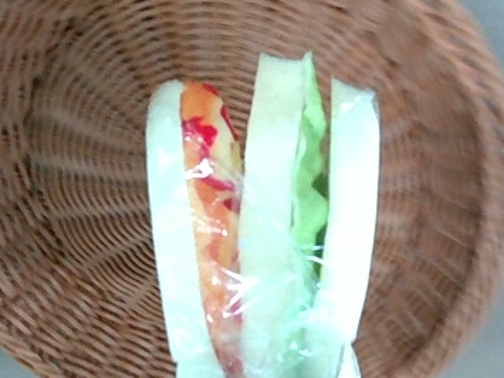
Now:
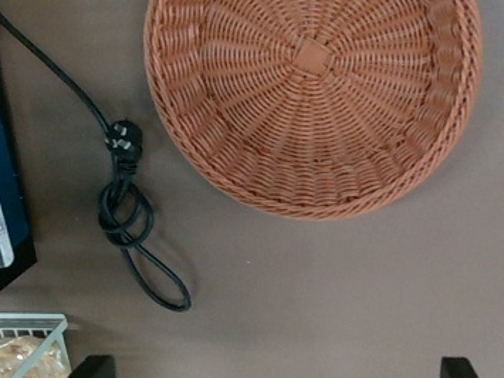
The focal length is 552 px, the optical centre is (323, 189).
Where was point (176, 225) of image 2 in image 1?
out of view
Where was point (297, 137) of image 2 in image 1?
hidden
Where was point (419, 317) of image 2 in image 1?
out of view
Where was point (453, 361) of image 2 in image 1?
on the gripper
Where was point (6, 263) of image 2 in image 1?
out of view
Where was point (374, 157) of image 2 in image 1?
hidden
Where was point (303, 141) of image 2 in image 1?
hidden
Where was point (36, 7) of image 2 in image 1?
out of view
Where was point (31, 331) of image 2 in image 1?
out of view
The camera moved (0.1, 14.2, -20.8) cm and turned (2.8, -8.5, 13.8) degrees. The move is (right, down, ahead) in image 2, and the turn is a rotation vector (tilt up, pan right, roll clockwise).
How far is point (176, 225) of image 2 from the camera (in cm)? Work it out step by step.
Same point in image 1: out of view, so can't triangulate
Depth by eye ≈ 60.7 cm
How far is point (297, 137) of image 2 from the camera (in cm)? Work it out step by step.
Same point in image 1: hidden, so can't triangulate
Depth by eye ≈ 54.2 cm
